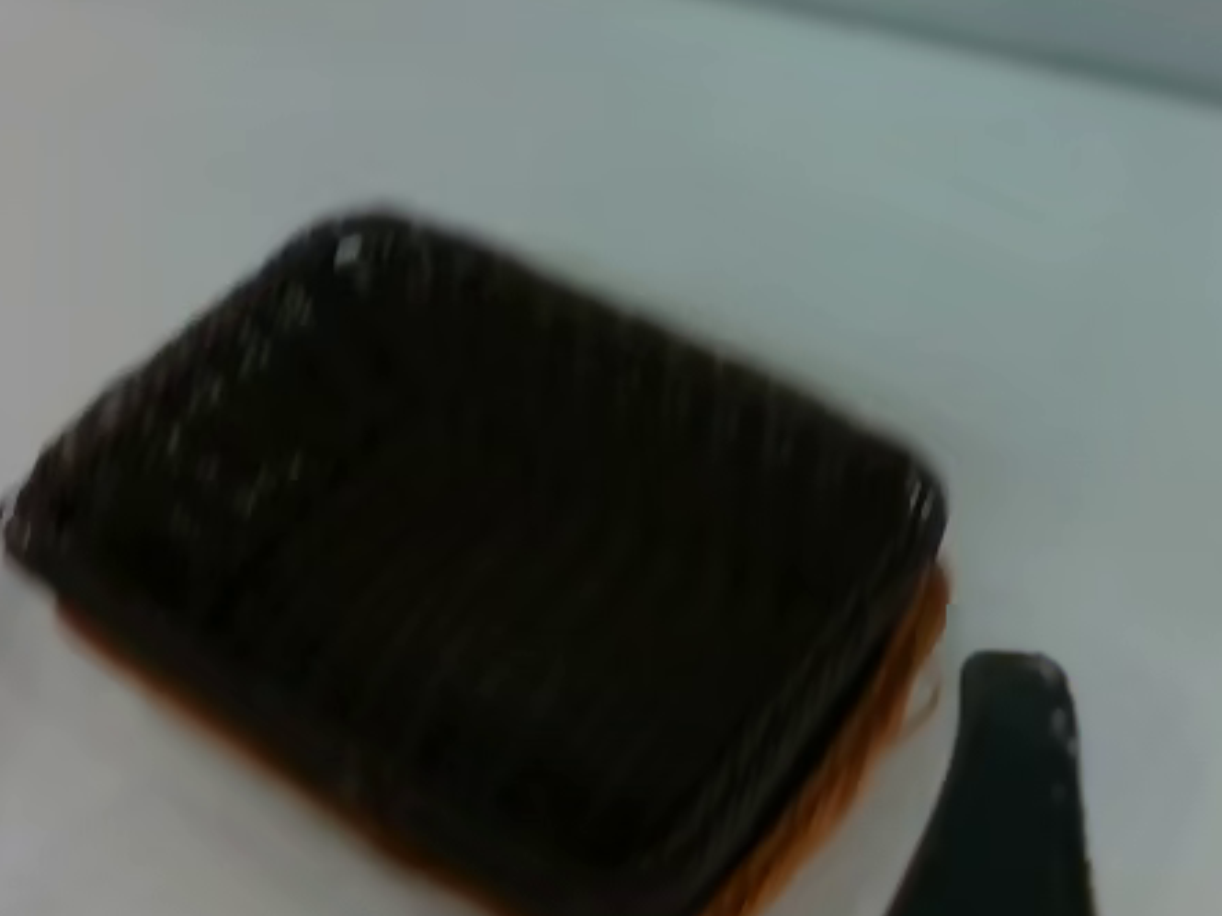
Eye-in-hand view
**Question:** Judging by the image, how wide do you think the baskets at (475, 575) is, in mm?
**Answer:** 200mm

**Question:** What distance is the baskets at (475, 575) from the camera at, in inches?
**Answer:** 27.2in

